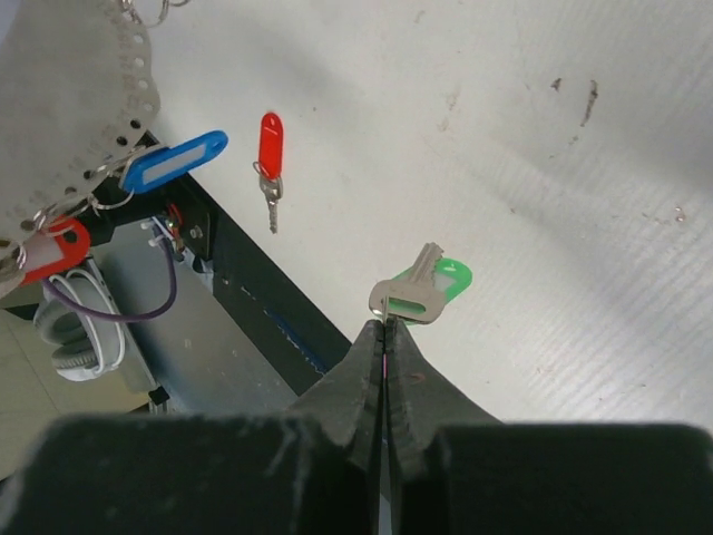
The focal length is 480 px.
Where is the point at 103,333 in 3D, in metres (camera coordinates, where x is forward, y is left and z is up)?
(0.774, 0.394, -0.104)

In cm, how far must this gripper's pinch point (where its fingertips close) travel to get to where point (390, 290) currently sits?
1.2

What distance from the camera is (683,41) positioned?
15.7 centimetres

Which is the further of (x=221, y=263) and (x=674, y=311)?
(x=221, y=263)

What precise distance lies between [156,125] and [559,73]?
412mm

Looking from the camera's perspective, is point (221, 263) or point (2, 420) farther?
point (2, 420)

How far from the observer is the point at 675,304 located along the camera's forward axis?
0.19 meters

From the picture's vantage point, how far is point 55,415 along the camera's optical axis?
2470mm

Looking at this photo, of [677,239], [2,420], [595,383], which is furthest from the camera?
[2,420]

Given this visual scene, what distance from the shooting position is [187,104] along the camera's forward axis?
0.43 metres

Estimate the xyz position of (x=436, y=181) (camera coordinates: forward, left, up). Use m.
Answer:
(0.256, -0.043, 0.046)

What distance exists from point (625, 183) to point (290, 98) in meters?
0.22

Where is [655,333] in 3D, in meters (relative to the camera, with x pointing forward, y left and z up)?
(0.197, -0.128, -0.028)

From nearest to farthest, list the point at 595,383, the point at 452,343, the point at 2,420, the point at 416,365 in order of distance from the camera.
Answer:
the point at 416,365 < the point at 595,383 < the point at 452,343 < the point at 2,420

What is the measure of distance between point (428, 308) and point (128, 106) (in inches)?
4.91

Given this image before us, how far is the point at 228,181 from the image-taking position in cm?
41.9

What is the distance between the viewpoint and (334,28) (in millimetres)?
272

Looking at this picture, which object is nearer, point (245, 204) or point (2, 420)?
point (245, 204)

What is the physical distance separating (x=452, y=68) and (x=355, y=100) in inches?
2.76

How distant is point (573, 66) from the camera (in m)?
0.18

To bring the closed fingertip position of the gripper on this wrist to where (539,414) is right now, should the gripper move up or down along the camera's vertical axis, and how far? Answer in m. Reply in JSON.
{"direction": "down", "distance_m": 0.062}

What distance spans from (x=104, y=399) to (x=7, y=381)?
43.9 cm

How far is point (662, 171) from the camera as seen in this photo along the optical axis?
0.17 meters

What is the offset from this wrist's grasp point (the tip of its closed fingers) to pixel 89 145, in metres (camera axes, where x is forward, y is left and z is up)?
(0.018, 0.098, 0.060)

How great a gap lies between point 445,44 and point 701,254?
0.14 meters

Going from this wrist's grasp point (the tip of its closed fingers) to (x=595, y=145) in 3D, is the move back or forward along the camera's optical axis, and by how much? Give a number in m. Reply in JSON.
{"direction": "forward", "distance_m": 0.040}

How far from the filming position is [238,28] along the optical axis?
337mm
